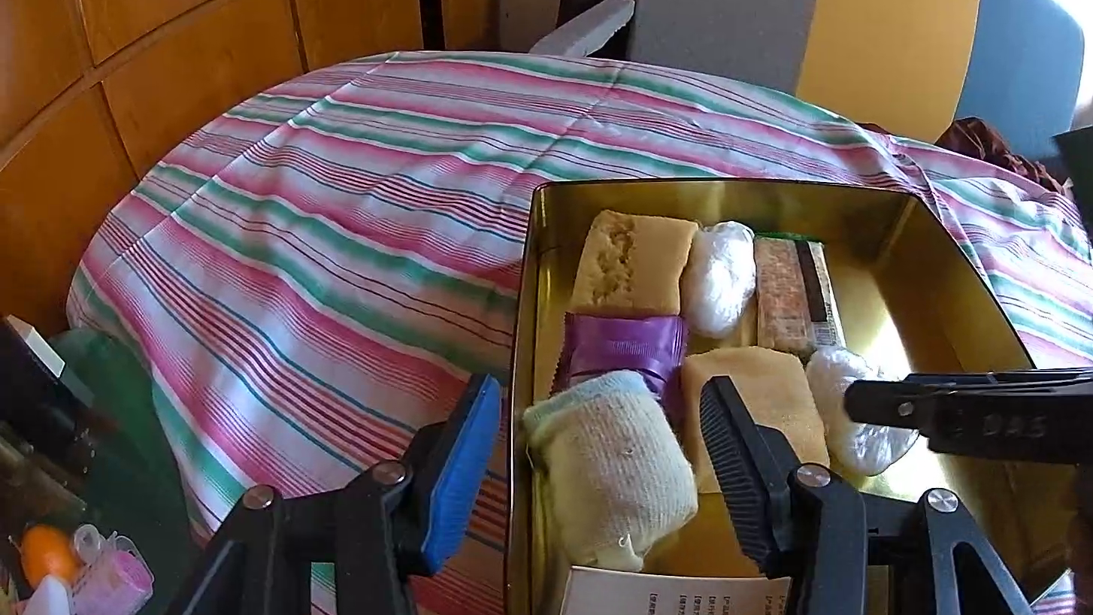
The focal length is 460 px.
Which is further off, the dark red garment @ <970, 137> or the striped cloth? The dark red garment is further away.
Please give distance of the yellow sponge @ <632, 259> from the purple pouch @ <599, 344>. Around 56 millimetres, point to point.
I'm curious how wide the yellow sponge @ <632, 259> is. Approximately 55 millimetres.
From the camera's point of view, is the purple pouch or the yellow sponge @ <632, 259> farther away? Looks like the yellow sponge.
